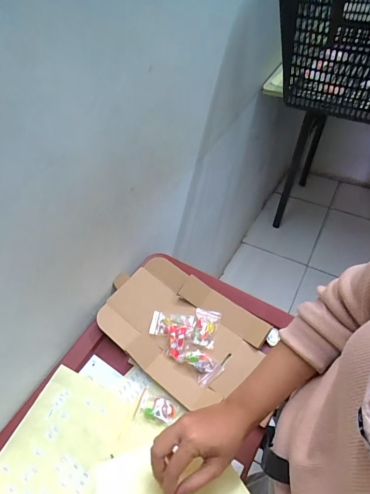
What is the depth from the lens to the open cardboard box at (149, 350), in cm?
61.2
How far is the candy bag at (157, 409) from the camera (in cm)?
53.4
